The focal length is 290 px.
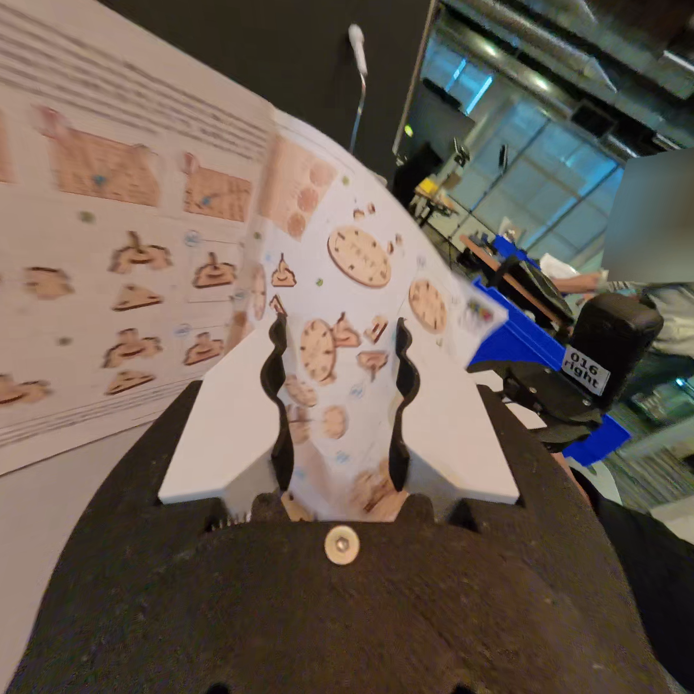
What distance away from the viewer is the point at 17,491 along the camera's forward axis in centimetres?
12.2

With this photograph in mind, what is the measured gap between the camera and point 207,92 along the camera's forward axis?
0.11 metres

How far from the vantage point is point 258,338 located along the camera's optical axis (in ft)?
0.37

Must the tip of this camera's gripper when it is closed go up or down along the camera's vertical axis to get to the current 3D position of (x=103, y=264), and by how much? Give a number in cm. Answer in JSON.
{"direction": "up", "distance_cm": 1.7}

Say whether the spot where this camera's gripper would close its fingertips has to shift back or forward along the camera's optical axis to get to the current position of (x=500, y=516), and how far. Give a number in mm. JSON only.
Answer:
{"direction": "back", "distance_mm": 94}

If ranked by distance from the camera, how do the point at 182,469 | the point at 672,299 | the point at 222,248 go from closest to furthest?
the point at 182,469, the point at 222,248, the point at 672,299

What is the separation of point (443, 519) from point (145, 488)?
0.218 feet

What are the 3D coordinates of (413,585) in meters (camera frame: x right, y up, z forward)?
(0.010, -0.037, 0.045)

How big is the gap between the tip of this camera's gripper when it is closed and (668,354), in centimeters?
199.3

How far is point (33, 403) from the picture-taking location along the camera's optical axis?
115 millimetres

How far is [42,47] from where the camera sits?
0.08 m

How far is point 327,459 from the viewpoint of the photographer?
5.75 inches

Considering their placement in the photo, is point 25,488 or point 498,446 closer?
point 498,446

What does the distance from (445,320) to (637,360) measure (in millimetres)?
169

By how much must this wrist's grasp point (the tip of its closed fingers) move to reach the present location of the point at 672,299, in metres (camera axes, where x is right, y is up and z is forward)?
(1.567, 0.216, 1.251)

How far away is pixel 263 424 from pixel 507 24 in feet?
20.85

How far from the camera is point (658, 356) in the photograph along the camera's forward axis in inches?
55.71

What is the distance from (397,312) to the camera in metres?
0.14

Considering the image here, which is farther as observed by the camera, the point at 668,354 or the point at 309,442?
the point at 668,354

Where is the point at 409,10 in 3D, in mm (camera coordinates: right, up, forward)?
(51, 278, 240)

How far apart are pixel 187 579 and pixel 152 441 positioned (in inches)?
1.49

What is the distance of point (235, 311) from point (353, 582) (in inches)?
6.04

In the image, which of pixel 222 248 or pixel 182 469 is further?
pixel 222 248

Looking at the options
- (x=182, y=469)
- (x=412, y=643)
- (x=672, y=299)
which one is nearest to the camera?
(x=412, y=643)

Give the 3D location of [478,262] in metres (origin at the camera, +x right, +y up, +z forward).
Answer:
(0.766, 0.491, 1.692)

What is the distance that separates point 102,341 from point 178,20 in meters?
0.14

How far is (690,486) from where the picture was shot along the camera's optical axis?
11.089 ft
